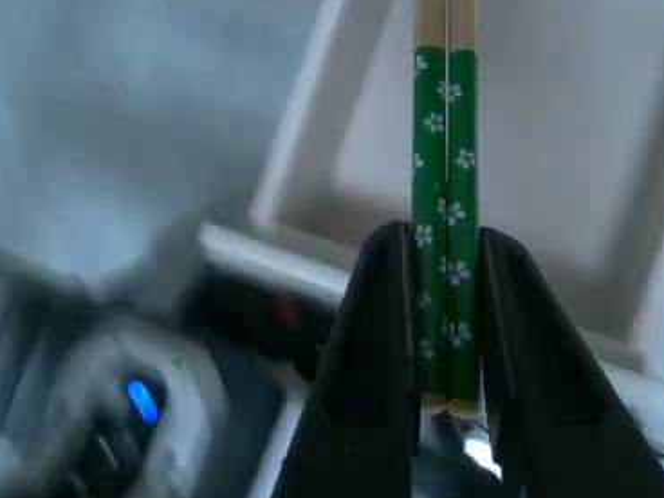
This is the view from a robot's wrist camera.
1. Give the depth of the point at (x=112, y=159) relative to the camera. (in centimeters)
112.5 cm
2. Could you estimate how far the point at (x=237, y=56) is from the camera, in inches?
40.7 in
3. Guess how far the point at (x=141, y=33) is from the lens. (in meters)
1.084 m
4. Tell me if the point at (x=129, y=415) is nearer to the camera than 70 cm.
yes
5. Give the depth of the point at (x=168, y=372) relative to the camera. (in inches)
19.7 in
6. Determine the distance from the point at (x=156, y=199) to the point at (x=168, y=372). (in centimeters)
65.8 cm
